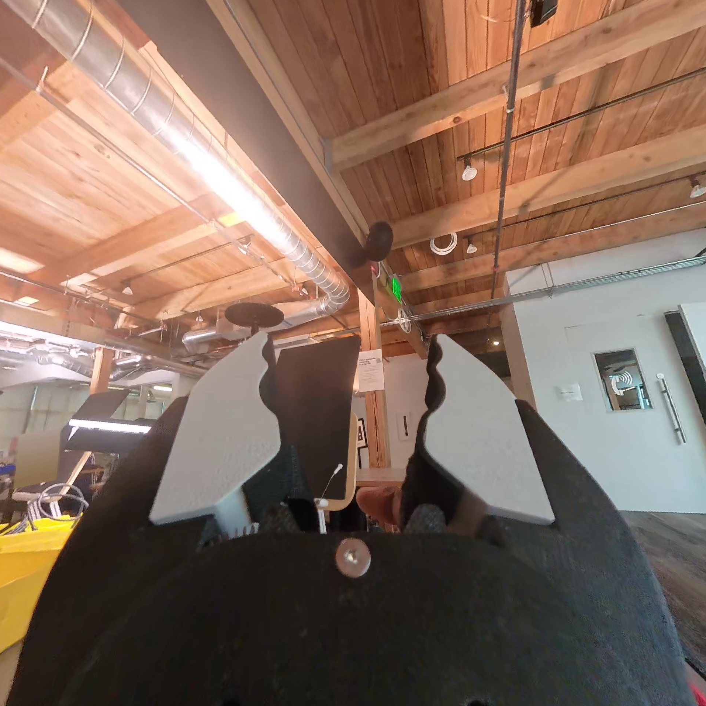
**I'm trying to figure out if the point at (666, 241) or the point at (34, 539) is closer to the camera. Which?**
point at (34, 539)

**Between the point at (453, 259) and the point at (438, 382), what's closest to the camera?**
point at (438, 382)

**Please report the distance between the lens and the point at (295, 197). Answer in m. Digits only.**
1.86

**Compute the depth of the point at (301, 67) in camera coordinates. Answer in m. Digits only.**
2.03

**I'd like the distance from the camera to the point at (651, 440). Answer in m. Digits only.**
3.65

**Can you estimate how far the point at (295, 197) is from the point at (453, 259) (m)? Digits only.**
3.13

